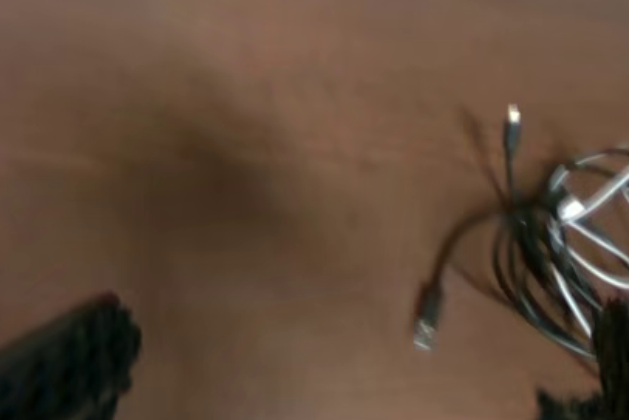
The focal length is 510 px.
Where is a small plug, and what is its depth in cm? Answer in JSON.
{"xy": [431, 299], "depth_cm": 34.5}
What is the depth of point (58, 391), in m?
0.075
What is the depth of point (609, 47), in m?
0.552
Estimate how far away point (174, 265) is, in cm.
30.6
